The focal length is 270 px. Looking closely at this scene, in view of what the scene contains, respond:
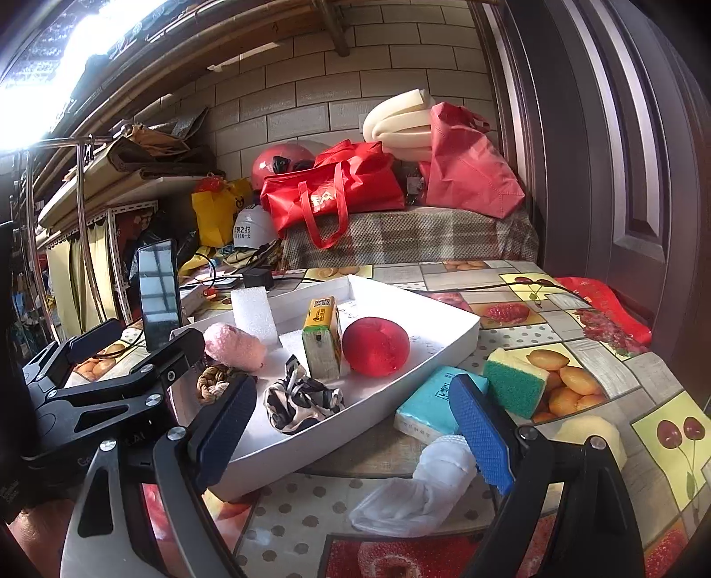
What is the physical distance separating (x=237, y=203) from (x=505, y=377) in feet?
3.290

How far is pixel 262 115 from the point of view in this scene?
94.3cm

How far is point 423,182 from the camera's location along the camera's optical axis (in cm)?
79.3

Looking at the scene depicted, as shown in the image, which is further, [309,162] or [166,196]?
[166,196]

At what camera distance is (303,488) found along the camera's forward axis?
156 mm

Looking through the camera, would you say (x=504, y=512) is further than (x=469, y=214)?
No

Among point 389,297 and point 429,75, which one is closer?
point 389,297

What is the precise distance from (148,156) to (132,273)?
47.3 cm

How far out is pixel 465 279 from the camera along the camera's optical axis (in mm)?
504

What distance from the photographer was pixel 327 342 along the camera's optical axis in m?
0.222

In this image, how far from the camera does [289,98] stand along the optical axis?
2.964 feet

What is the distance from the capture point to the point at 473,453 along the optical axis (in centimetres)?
8.4

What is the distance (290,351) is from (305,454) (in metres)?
0.163

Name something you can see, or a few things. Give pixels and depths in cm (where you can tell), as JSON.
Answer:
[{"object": "blue tissue pack", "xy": [433, 402], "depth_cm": 19.2}, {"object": "pale yellow sponge", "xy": [591, 424]}, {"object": "red ball", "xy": [376, 347], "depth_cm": 24.1}, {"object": "white sock", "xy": [422, 485], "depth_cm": 11.8}, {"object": "green-yellow sponge", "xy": [518, 382], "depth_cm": 19.1}]

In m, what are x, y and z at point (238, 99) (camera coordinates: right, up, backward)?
(-0.521, 0.922, -0.919)

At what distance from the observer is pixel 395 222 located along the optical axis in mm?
714

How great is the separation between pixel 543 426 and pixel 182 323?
440mm

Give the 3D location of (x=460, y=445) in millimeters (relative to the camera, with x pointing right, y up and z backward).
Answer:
(67, -90, -145)
